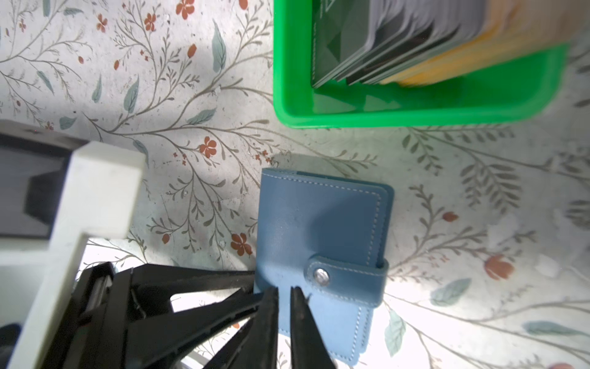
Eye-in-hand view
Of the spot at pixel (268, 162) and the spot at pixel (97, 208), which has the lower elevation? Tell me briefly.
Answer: The spot at pixel (268, 162) is lower.
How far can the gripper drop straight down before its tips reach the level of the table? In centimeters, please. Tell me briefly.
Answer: The tips are 5.1 centimetres up.
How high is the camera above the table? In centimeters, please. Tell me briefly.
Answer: The camera is at 13.2 centimetres.
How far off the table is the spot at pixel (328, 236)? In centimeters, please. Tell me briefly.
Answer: It's 1.9 centimetres up.
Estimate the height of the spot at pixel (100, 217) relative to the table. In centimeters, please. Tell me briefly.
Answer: It's 8.7 centimetres up.
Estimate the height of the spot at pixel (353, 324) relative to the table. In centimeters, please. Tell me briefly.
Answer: Its height is 1.6 centimetres.
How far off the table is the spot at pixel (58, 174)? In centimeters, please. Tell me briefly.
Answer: It's 9.5 centimetres up.
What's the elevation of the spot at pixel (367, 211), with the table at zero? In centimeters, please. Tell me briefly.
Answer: Its height is 1.8 centimetres.
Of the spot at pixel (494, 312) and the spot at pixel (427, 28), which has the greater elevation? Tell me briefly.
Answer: It's the spot at pixel (427, 28).
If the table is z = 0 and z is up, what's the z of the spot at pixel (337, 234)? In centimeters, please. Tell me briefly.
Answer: It's 1.9 centimetres up.
